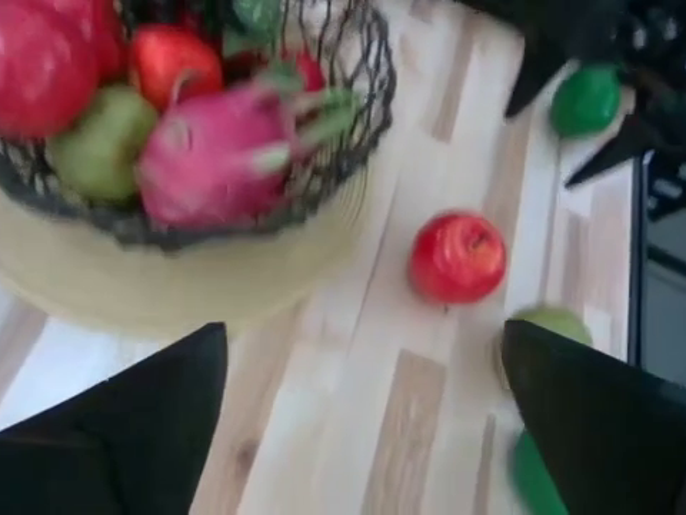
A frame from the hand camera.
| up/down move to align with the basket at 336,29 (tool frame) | 4.3 inches up. |
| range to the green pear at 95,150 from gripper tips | 10.6 inches. |
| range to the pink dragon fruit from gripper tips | 8.4 inches. |
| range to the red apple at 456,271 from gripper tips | 10.8 inches. |
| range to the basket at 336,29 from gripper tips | 14.9 inches. |
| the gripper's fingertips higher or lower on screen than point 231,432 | Higher. |
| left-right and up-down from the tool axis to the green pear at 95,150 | 6.4 inches left, then 0.8 inches up. |
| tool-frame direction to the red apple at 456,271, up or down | Down. |
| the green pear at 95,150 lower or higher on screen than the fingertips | Higher. |
